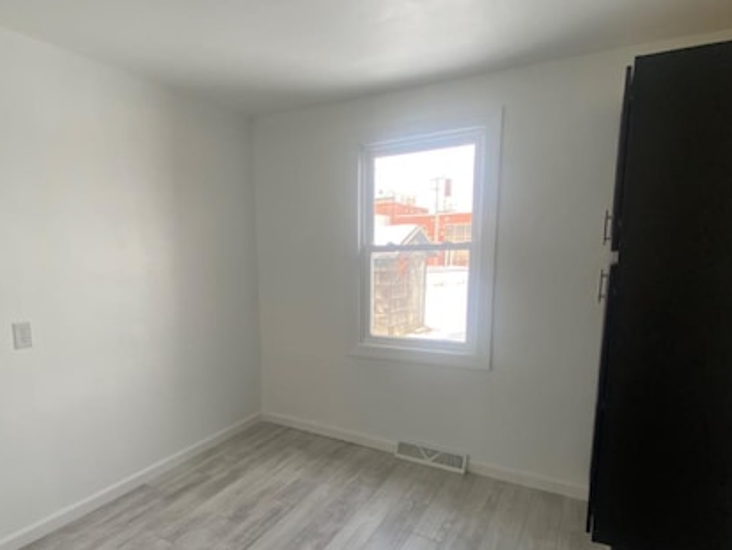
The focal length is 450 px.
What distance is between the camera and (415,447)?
3.08 meters

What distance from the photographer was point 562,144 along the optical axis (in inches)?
107

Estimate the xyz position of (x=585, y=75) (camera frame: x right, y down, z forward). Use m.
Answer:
(1.09, -1.00, 2.68)

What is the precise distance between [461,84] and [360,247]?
44.8 inches

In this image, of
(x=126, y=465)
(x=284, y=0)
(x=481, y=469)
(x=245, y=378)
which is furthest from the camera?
(x=245, y=378)

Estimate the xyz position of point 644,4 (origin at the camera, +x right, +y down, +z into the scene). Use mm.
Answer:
(1095, -1074, 2179)

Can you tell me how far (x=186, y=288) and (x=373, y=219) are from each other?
1.37 m

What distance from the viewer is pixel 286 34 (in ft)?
7.20

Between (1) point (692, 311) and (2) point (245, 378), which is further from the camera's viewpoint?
(2) point (245, 378)

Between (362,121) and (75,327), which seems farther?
(362,121)

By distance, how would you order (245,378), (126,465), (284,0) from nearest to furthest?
(284,0) → (126,465) → (245,378)

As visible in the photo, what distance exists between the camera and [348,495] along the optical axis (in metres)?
2.55

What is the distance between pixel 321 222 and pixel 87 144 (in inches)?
62.1

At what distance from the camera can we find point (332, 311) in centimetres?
335

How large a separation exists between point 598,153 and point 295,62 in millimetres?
1658

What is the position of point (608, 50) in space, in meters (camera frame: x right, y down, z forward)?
(1.18, -1.10, 2.64)

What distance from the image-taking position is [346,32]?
2223 mm

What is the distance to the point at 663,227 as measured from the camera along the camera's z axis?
1.96 meters

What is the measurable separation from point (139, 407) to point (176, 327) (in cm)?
57

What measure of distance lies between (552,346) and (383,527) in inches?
54.6

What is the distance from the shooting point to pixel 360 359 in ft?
10.7

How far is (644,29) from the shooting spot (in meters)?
2.42

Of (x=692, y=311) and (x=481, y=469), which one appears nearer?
(x=692, y=311)
